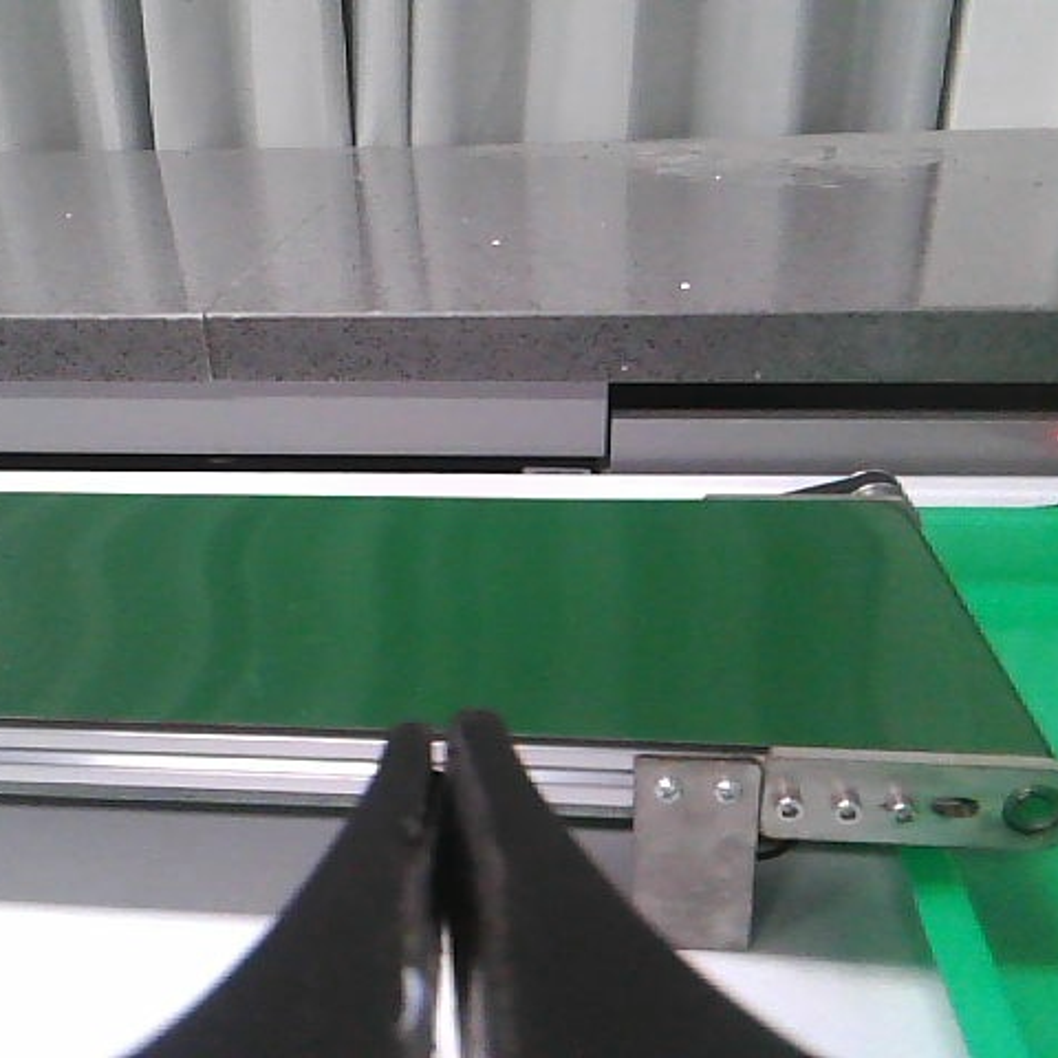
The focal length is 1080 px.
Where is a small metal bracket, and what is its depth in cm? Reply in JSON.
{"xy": [695, 803], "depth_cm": 29.3}
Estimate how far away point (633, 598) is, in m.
0.36
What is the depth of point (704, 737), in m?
0.29
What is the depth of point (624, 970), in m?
0.07
